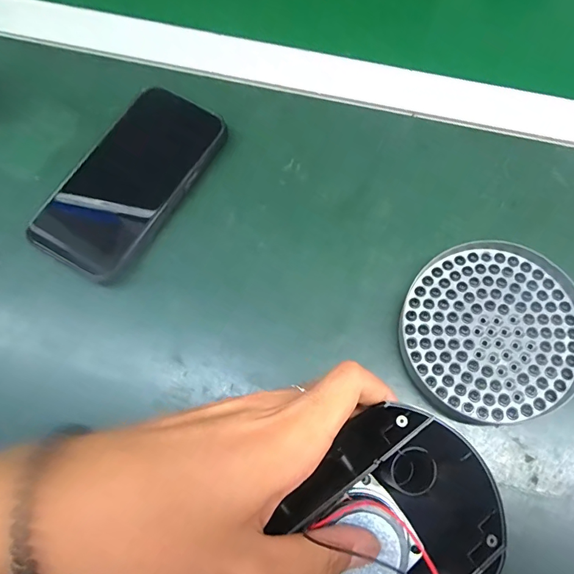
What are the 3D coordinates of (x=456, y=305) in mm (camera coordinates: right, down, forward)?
(109, 12, 256)

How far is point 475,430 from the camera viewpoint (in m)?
0.237

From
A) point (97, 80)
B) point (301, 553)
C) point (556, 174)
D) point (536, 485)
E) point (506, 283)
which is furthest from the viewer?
point (97, 80)

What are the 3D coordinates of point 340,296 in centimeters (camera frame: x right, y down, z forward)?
(3.8, 0.8, 28.5)

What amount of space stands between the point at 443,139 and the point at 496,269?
0.114m

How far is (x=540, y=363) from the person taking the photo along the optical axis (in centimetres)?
23.6

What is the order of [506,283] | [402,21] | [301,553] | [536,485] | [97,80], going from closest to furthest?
[301,553] < [536,485] < [506,283] < [97,80] < [402,21]

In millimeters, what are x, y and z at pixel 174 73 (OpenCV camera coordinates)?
(-83, -161, 356)

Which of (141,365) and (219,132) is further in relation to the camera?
(219,132)

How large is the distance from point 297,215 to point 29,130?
8.18 inches

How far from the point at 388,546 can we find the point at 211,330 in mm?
169

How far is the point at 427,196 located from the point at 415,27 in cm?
83.4

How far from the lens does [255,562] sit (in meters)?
0.144

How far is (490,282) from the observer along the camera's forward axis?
0.258 metres

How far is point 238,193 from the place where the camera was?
1.039 feet

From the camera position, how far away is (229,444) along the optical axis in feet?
0.522

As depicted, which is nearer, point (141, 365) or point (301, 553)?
point (301, 553)

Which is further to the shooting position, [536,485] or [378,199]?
[378,199]

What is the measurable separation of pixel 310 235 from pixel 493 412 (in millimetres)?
169

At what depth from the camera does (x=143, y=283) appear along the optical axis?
299 mm

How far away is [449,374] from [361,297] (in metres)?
0.077

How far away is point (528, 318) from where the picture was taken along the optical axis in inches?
9.71

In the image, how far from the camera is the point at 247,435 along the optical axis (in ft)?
0.535
